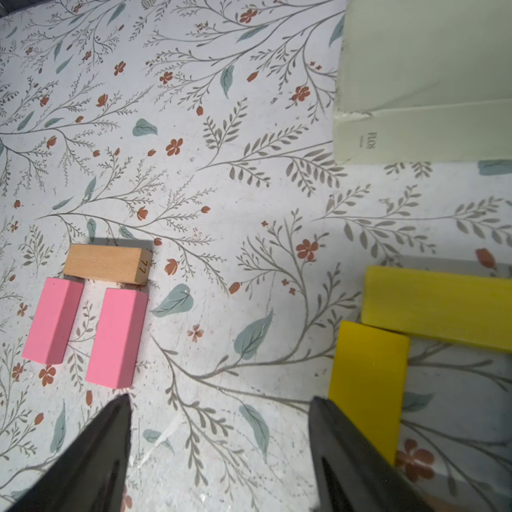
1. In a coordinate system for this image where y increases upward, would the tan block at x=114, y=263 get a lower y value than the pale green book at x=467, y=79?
yes
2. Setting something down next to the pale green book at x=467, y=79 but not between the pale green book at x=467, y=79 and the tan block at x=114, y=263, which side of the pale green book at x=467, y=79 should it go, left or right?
right
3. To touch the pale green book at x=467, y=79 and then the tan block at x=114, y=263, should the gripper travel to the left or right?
left
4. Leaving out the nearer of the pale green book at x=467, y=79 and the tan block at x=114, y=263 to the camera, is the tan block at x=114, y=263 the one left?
yes
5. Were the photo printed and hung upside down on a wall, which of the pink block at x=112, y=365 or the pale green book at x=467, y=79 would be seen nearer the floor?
the pale green book
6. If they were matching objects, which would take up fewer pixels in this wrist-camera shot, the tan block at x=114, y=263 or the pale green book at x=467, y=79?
the tan block
